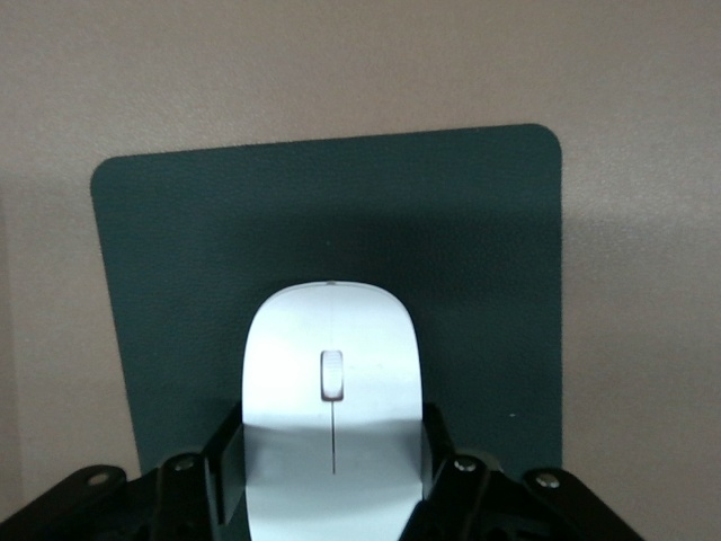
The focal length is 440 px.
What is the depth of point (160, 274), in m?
0.155
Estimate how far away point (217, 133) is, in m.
0.151
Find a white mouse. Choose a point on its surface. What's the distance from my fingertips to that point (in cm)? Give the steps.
Where the fingertips would meet: pixel (336, 440), depth ≈ 16.4 cm
White mouse: pixel (334, 399), depth ≈ 14.3 cm
Ahead = object depth - fingertip depth = 14.3 - 16.4 = -2.1 cm
Right of the fingertips ≈ 0.1 cm
Down from the fingertips ≈ -2.2 cm
Total distance = √(ahead² + right² + down²) = √((-2.1)² + 0.1² + (-2.2)²) = 3.0 cm
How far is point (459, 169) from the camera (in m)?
0.155
